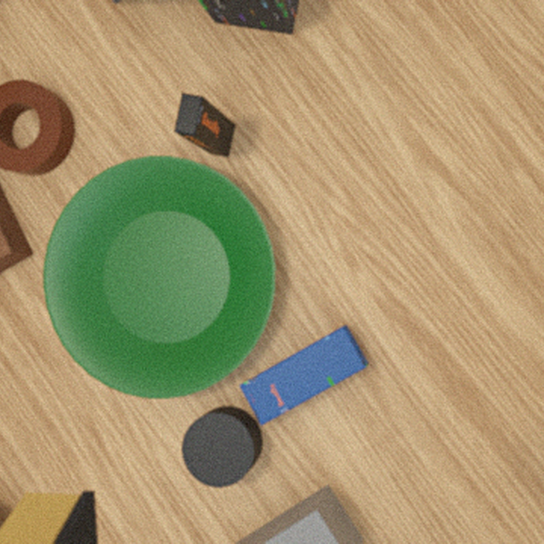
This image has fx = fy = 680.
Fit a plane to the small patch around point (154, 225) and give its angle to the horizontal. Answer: 0°.
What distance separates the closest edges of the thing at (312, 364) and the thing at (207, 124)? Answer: 138 millimetres.
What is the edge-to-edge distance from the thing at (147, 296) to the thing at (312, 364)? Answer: 10 millimetres.
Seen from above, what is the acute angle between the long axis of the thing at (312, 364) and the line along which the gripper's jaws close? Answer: 32°.
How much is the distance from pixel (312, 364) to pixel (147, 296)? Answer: 126 millimetres.
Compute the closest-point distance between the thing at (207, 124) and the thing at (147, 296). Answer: 9 millimetres.
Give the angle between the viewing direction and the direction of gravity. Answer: 12°.
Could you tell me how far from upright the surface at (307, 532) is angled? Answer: 90°.
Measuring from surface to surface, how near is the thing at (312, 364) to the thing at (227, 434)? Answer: 7 millimetres.
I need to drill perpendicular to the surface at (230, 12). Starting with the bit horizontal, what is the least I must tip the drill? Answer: 0°.
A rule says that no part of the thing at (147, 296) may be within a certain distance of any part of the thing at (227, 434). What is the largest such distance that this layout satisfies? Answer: 15 millimetres.
